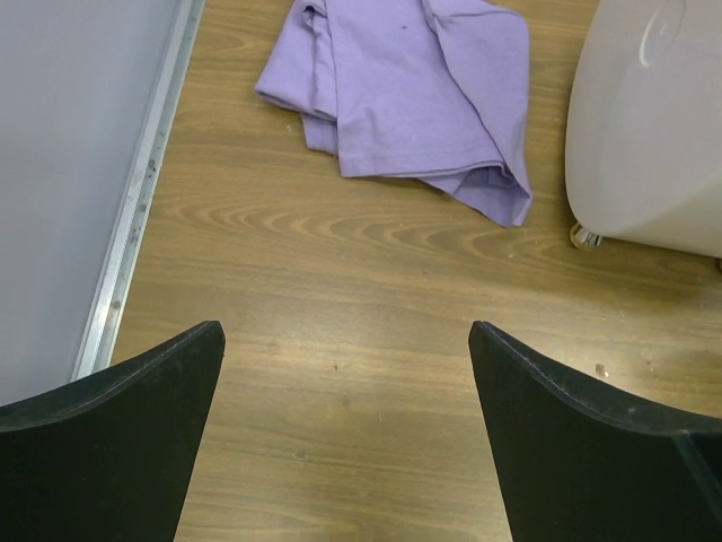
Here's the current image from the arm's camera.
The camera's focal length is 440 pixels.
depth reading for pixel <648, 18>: 0.262 metres
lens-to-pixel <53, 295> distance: 0.327 metres
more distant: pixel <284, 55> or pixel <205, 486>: pixel <284, 55>
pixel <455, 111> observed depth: 0.339 metres
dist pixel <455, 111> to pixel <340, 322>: 0.184 metres
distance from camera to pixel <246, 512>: 0.298 metres
